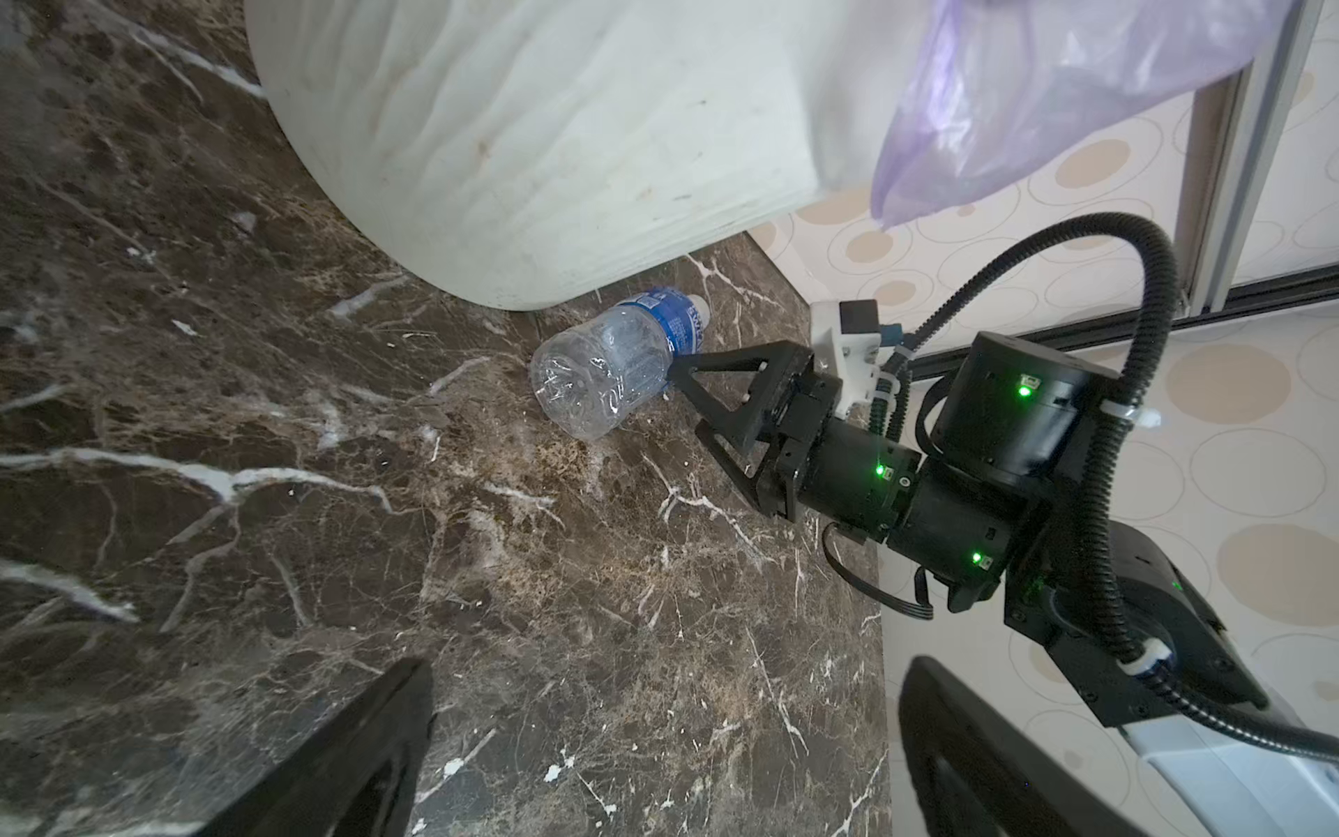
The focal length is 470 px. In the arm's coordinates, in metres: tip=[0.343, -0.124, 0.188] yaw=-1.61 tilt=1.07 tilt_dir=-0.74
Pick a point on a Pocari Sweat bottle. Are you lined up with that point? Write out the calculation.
Pocari Sweat bottle: pixel (597, 367)
Spot straight below the gripper: (345, 619)
Error right in the picture ≈ 0.086 m
Error up in the picture ≈ 0.119 m
Picture right, in the arm's axes = (cos(yaw), sin(yaw)) = (cos(-1.61), sin(-1.61)) = (-0.039, -0.999)
Picture up, in the arm's axes = (-sin(yaw), cos(yaw)) = (0.999, -0.039)
Move = error right · picture right + error up · picture up = 0.086 · (-0.039, -0.999) + 0.119 · (0.999, -0.039) = (0.116, -0.091) m
New position = tip + move = (0.343, -0.124) + (0.116, -0.091) = (0.459, -0.215) m
Length of the move = √(0.116² + (-0.091)²) = 0.147 m
Lined up (within 0.02 m)? 0.147 ≥ 0.02, so no
